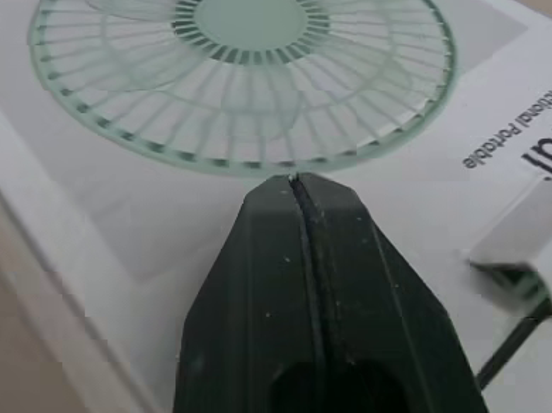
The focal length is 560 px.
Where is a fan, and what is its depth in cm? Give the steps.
Pixel: (235, 48)
Edges: (31, 50), (453, 50)
Apparent span = 453 − 31 = 422 px
Real span ≈ 10.5 cm
Depth = focal length × real span ÷ apparent span = 560 × 10.5 ÷ 422 = 13.9 cm
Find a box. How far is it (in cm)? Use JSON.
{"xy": [122, 30], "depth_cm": 13.9}
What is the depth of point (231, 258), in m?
0.075
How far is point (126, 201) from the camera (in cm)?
10.2
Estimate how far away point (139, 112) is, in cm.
11.9
